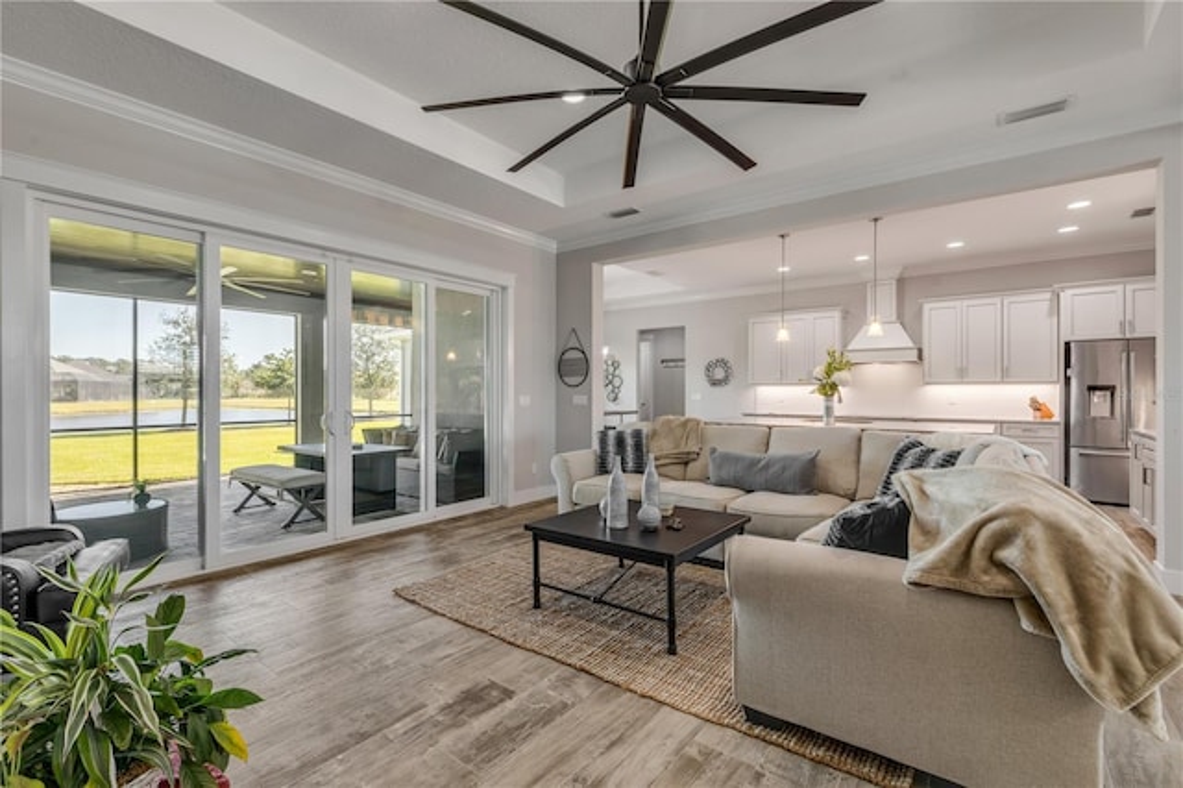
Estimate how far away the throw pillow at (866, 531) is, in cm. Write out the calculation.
Opposite edges: (823, 540), (908, 539)
Physical size ≈ 29.0 cm
Apparent size = √((908 - 823)² + (540 - 539)²) = 85 px
Focal length ≈ 540 px
Depth = focal length · physical size / apparent size = 540 · 29.0 / 85 = 184.2 cm
